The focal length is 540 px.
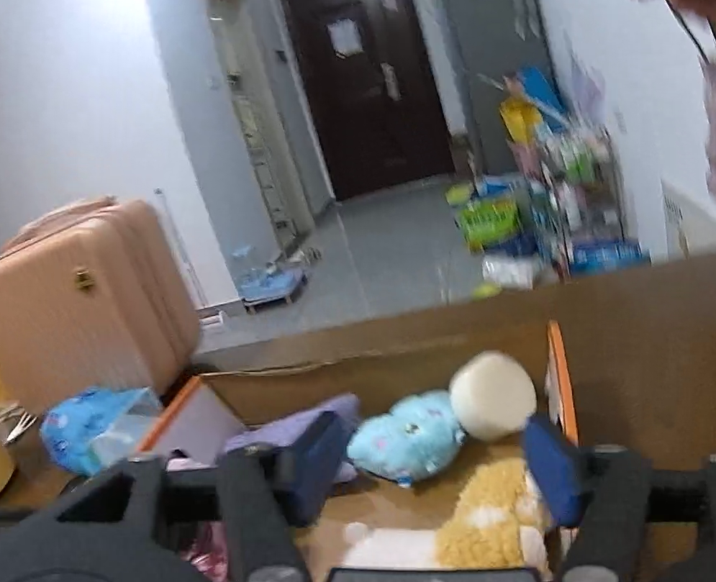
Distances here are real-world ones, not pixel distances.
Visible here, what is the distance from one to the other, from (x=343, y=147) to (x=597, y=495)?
483.1 centimetres

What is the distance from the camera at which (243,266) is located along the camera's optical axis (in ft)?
10.205

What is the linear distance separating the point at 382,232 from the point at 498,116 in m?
1.221

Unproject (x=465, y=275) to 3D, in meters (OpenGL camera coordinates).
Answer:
(0.533, 0.079, -2.625)

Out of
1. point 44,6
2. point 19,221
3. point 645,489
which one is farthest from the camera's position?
point 19,221

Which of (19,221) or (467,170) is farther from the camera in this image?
(467,170)

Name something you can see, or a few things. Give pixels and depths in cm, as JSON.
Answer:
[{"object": "yellow plush", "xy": [491, 519], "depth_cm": 25.2}, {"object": "blue plush", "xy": [409, 437], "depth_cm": 36.9}]

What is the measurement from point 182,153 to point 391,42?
2.435 metres

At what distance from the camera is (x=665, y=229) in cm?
132.1

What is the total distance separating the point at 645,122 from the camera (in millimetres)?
1354

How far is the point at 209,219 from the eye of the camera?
282.7 cm

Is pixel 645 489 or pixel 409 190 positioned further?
pixel 409 190

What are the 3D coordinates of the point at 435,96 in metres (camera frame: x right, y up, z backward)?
(0.637, 1.689, -4.397)

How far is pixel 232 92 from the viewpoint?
11.217ft

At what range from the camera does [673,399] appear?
0.355m

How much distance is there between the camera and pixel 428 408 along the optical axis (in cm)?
38.7

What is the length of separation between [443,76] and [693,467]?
4500mm

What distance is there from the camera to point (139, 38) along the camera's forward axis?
2.475 meters
